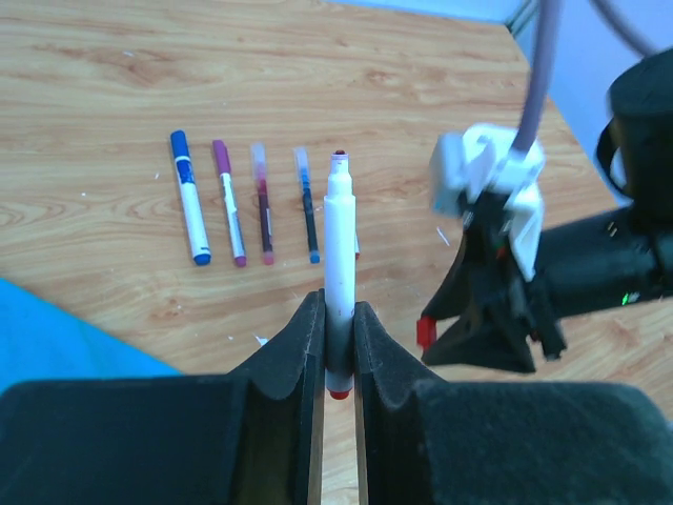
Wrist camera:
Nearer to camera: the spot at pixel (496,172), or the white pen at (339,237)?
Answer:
white pen at (339,237)
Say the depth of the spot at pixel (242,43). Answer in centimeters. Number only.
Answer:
51.6
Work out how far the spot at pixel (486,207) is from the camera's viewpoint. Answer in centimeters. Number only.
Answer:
19.2
